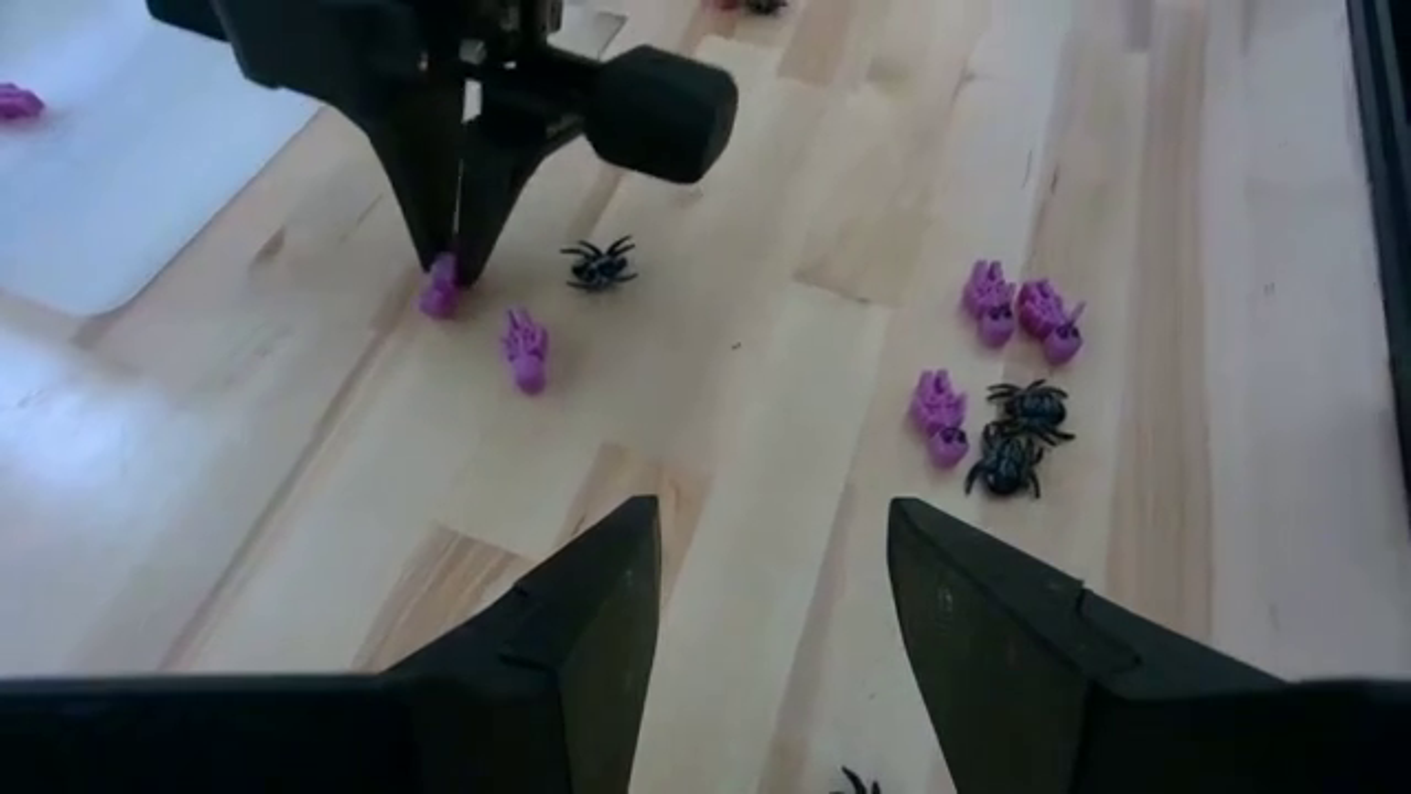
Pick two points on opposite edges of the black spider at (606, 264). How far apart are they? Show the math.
Actual size ≈ 2.3 cm
Edges: (571, 268), (628, 262)
Apparent size = √((628 - 571)² + (268 - 262)²) = 57 px
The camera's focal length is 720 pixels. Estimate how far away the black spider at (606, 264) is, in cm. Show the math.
Depth = focal length · actual size / apparent size = 720 · 2.3 / 57 = 29.1 cm
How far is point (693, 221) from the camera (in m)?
0.308
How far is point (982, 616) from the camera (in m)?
0.077
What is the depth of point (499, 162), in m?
0.243
